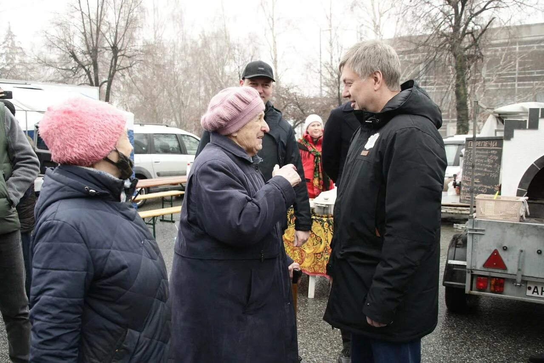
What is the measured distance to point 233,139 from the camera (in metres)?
2.16

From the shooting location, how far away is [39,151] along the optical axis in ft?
25.1

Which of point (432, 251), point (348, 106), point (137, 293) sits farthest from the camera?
point (348, 106)

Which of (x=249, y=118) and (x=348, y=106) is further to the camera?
(x=348, y=106)

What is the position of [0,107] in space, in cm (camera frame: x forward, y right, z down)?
(306, -194, -53)

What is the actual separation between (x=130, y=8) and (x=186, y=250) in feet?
70.1

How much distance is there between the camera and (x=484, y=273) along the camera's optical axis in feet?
11.9

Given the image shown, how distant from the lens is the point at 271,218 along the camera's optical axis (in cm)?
195

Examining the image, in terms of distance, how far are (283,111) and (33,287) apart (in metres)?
20.4

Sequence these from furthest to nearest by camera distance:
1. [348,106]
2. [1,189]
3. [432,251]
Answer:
[348,106] → [1,189] → [432,251]

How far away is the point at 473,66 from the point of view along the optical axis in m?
19.0

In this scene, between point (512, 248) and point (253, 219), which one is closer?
point (253, 219)

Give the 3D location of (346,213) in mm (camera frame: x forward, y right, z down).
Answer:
(2051, 354, 152)

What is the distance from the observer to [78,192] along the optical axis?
5.19ft

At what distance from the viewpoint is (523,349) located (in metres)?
3.70

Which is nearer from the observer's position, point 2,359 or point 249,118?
point 249,118

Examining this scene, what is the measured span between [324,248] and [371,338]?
112 inches

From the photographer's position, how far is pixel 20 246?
10.2 ft

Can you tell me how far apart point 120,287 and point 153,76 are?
28049 millimetres

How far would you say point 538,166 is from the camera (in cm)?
407

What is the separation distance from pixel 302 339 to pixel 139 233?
2.67 meters

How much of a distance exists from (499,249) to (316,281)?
2.52 metres

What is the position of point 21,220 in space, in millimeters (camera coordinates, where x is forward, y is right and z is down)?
(3607, -2103, 325)
